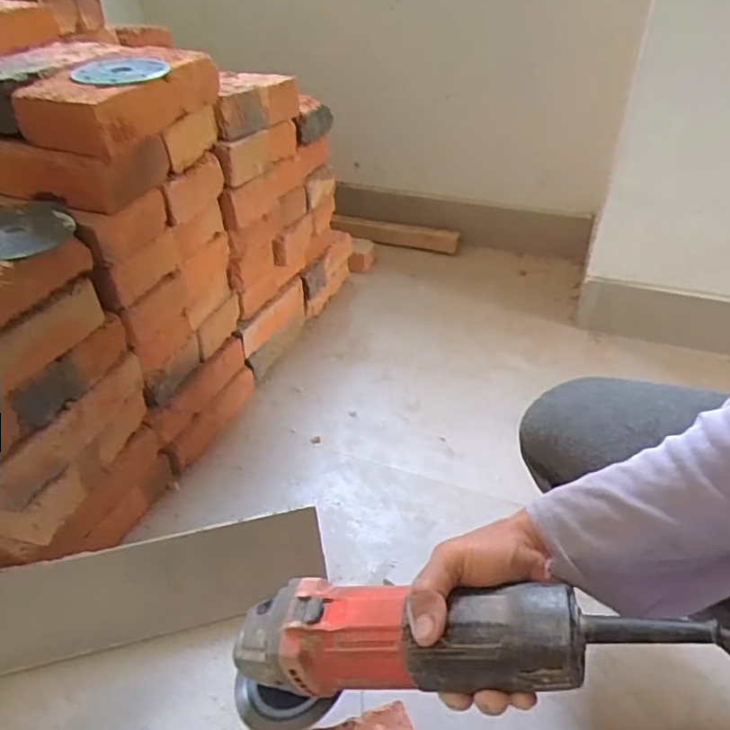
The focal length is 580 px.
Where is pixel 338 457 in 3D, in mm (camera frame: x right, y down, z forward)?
(-34, 119, 750)

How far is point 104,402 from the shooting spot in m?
0.569

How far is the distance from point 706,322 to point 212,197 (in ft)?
2.548

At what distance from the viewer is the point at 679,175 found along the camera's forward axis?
80.3cm

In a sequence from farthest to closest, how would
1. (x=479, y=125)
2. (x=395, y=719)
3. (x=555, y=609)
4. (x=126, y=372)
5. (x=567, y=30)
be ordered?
(x=479, y=125), (x=567, y=30), (x=126, y=372), (x=395, y=719), (x=555, y=609)

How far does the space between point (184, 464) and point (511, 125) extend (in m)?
0.897

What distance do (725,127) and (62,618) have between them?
3.086ft

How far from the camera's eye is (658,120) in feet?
2.453

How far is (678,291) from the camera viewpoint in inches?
35.85

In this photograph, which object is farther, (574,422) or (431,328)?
(431,328)

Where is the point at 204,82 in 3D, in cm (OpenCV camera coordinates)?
(-15.9, -28.1, 57.9)

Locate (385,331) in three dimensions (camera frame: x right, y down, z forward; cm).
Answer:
(3.4, -5.7, 98.2)

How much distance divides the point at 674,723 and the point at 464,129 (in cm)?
99.8

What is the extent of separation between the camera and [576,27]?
0.949 meters

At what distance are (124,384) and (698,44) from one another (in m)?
0.745

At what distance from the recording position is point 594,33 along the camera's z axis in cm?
99.5

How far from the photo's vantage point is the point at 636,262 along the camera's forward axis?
2.944 feet

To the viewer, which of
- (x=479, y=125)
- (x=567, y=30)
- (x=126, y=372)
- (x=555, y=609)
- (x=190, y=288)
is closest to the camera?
(x=555, y=609)

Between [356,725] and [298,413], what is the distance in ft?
1.382

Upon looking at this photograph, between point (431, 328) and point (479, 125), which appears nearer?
point (431, 328)

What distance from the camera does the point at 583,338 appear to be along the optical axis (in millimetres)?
973

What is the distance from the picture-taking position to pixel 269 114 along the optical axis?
28.03 inches
